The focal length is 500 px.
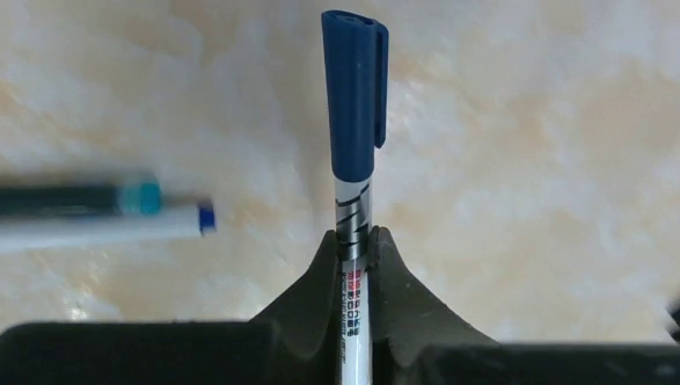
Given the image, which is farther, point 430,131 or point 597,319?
point 597,319

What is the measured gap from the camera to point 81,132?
15.2 centimetres

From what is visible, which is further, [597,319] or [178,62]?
[597,319]

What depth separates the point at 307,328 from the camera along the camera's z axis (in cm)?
7.9

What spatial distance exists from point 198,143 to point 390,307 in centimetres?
9.7

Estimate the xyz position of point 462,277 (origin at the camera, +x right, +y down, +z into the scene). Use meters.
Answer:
(0.052, 0.036, 0.213)

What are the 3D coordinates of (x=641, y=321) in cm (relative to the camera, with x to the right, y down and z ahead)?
(15.5, 6.7, 25.2)

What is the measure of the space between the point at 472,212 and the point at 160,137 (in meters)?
0.116

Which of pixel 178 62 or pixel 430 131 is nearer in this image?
pixel 178 62

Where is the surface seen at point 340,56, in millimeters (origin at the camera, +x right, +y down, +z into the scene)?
(0, -29, 106)

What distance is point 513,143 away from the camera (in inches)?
7.07

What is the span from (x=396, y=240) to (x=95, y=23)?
12.5cm

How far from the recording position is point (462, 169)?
0.182 meters

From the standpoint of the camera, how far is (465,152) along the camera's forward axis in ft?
0.585

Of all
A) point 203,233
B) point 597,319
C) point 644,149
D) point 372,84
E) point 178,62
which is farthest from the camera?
point 597,319

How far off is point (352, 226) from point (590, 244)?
0.137 metres

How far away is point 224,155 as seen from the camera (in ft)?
0.538

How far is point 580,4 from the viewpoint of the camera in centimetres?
15.4

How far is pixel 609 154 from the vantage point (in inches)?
7.46

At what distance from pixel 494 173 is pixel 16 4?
6.21 inches

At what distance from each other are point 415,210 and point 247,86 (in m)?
0.078

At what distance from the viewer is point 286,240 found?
0.614 ft

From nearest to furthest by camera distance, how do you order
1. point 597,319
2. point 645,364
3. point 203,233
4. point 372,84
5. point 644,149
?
point 645,364
point 372,84
point 203,233
point 644,149
point 597,319
